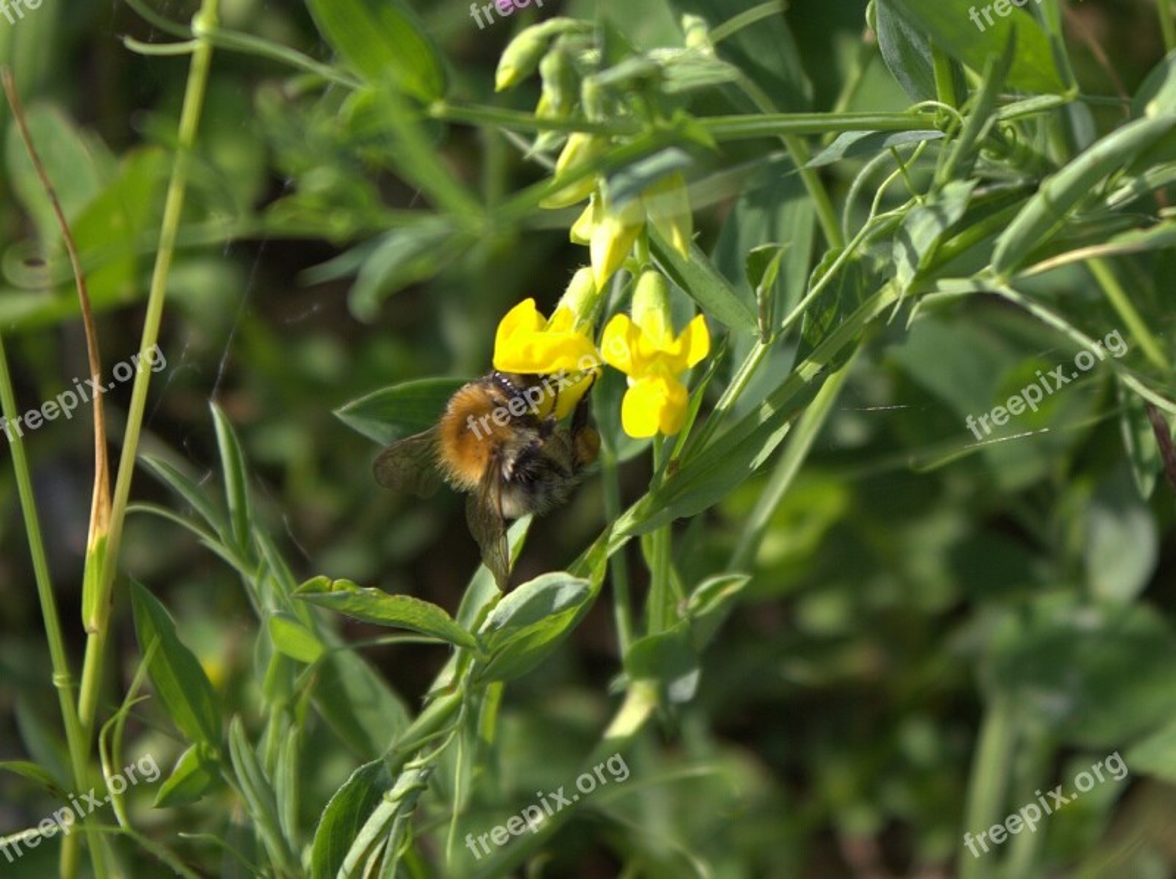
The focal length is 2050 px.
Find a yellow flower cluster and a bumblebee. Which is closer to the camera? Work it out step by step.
Yellow flower cluster: at (618, 350), depth ≈ 14.9 cm
Bumblebee: at (496, 457), depth ≈ 17.6 cm
Comparison: 14.9 < 17.6
Closer: yellow flower cluster
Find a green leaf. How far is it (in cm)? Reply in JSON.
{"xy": [747, 435], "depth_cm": 15.5}
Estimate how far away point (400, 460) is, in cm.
18.1
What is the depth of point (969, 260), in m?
0.156
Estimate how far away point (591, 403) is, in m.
0.178
